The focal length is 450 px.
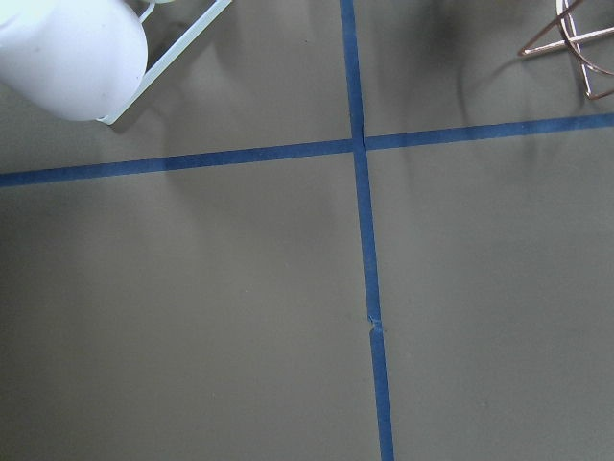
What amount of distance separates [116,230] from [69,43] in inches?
6.64

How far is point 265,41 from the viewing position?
328mm

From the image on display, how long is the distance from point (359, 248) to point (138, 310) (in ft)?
0.57

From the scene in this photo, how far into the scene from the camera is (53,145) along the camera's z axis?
0.34 meters

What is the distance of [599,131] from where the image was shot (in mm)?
325

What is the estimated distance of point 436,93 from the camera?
1.072 feet

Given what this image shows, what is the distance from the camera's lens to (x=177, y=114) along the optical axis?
0.33 metres

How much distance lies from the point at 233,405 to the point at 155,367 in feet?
0.22

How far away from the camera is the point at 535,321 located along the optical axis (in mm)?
333

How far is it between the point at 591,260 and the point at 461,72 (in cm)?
16.9

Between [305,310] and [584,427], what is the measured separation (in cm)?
23.0

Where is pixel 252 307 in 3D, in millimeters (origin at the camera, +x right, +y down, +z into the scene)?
(-41, 56, 338)

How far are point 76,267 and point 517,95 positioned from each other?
1.158 ft

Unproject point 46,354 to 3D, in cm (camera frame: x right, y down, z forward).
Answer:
(-20.1, 9.4, 34.3)

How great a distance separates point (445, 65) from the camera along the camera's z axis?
0.33 meters

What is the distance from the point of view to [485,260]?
13.07 inches

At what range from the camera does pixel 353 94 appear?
1.076 feet

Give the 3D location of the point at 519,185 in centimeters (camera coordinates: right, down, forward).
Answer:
(15.6, -3.5, 32.9)
